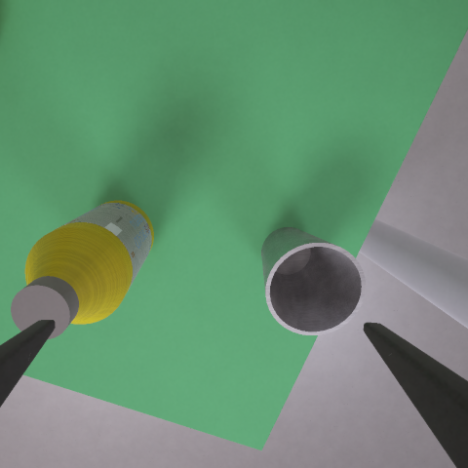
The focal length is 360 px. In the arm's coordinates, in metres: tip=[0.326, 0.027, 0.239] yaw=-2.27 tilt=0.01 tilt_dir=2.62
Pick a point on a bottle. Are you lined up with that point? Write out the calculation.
Bottle: at (84, 267)
Spot straight below the gripper: (208, 207)
Gap right in the image ≈ -0.071 m
Gap up in the image ≈ -0.012 m
Image right, in the arm's axes = (cos(yaw), sin(yaw)) = (cos(-2.27), sin(-2.27)) = (-0.644, -0.765)
Image up, in the arm's axes = (-sin(yaw), cos(yaw)) = (0.765, -0.644)
Move = gap right * image right + gap up * image up = -0.071 * (-0.644, -0.765) + (-0.012) * (0.765, -0.644) = (0.037, 0.062) m
Target = tip + move = (0.326, 0.027) + (0.037, 0.062) = (0.363, 0.089) m
Length of the move = sqrt(0.037^2 + 0.062^2) = 0.072 m
Lined up (within 0.02 m)? 0.072 >= 0.02, so no
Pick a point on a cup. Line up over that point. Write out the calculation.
Cup: at (310, 282)
Spot straight below the gripper: (208, 207)
Gap right in the image ≈ 0.091 m
Gap up in the image ≈ -0.062 m
Image right, in the arm's axes = (cos(yaw), sin(yaw)) = (cos(-2.27), sin(-2.27)) = (-0.644, -0.765)
Image up, in the arm's axes = (-sin(yaw), cos(yaw)) = (0.765, -0.644)
Move = gap right * image right + gap up * image up = 0.091 * (-0.644, -0.765) + (-0.062) * (0.765, -0.644) = (-0.106, -0.030) m
Target = tip + move = (0.326, 0.027) + (-0.106, -0.030) = (0.220, -0.003) m
Length of the move = sqrt((-0.106)^2 + (-0.030)^2) = 0.110 m
Already lined up (within 0.02 m)? 0.110 >= 0.02, so no
